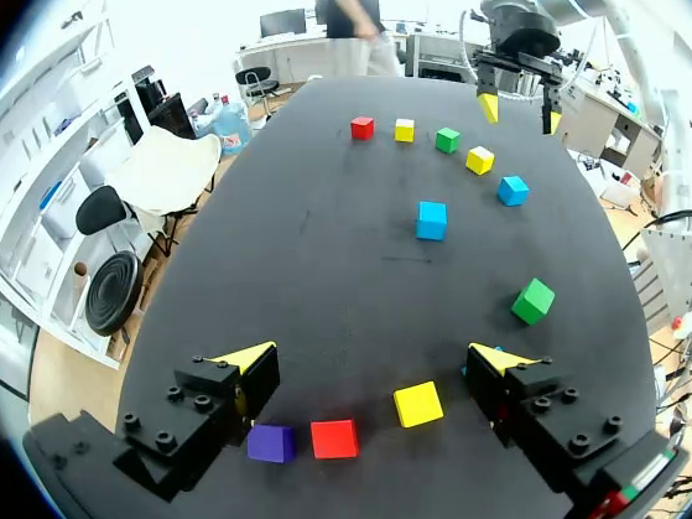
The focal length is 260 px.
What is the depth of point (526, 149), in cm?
42.7
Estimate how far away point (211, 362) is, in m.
0.072
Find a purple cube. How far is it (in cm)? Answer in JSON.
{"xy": [269, 441], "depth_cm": 14.7}
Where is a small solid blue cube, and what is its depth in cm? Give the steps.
Pixel: (431, 222)
Opposite edges: (431, 202), (431, 239)
Size in pixels = 239 - 202 = 37 px
True size ≈ 4.2 cm
Depth = focal length · true size / size in pixels = 260 · 4.2 / 37 = 29.5 cm
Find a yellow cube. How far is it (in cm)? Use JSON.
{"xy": [417, 404], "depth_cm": 16.8}
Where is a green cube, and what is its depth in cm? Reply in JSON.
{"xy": [530, 307], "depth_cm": 21.4}
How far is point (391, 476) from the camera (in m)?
0.153
